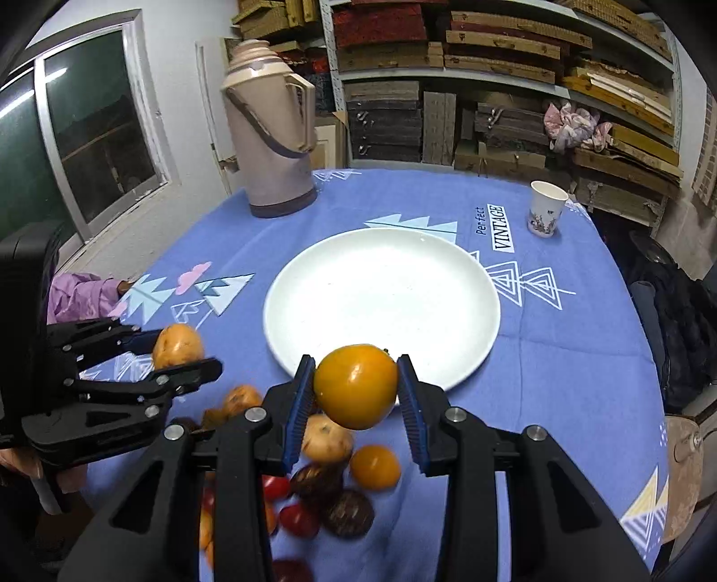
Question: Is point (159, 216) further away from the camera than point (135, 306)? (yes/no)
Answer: yes

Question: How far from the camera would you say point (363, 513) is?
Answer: ~0.152 meters

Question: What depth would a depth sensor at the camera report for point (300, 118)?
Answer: ~0.455 meters

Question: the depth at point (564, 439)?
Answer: ~0.173 meters

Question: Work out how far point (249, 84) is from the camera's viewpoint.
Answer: ~0.358 meters

